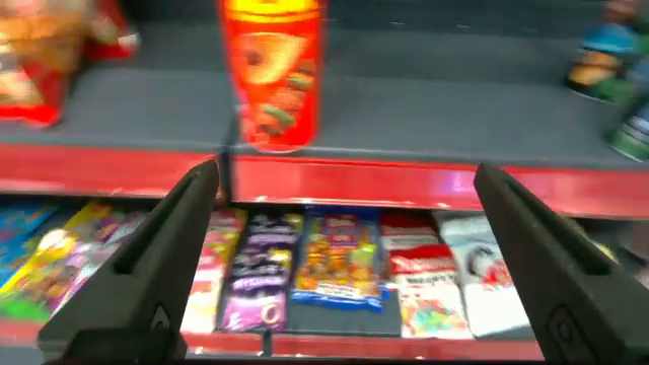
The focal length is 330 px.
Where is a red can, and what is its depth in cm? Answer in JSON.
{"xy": [271, 75], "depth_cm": 23.7}
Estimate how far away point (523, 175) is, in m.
0.282
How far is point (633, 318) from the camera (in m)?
0.069
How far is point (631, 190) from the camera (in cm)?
28.5
